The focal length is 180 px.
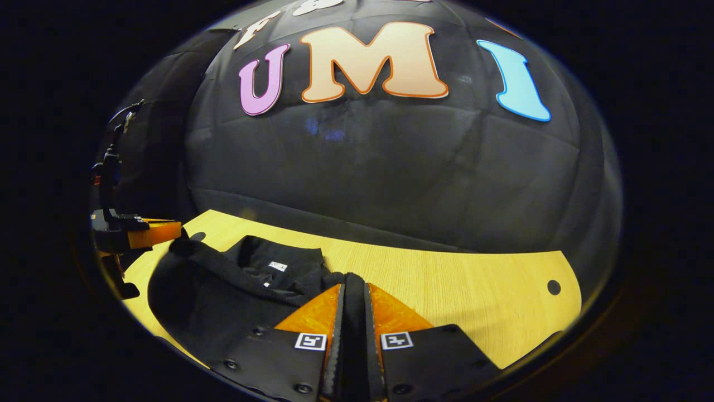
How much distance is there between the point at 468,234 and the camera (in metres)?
0.415

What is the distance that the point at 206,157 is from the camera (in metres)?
0.559

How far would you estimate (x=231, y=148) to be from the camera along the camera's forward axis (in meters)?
0.501

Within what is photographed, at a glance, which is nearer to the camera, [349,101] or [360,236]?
[349,101]

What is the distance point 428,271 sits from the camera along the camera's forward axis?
0.291m

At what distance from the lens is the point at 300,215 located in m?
0.541

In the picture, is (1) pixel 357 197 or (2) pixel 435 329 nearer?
(2) pixel 435 329

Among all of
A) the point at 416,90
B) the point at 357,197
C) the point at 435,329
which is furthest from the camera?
the point at 357,197

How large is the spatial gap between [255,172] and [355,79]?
0.428 m

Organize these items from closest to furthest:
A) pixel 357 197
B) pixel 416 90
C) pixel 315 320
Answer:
1. pixel 315 320
2. pixel 416 90
3. pixel 357 197

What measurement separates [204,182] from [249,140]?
0.405 meters

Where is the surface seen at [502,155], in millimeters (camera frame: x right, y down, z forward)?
(351, -169, 301)

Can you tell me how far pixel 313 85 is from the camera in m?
0.348

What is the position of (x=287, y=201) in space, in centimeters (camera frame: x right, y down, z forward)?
(-19.9, -5.9, 52.8)

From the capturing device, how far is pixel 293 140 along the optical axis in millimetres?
433

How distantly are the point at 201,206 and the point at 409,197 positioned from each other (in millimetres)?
984

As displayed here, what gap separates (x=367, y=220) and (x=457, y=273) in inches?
10.86

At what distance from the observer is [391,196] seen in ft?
1.426

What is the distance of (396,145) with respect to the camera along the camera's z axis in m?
0.376

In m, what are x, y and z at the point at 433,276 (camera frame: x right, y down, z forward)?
(0.136, 0.111, 0.279)

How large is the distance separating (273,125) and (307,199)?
0.885 feet

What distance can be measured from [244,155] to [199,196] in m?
0.481

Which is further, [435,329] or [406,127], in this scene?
[406,127]
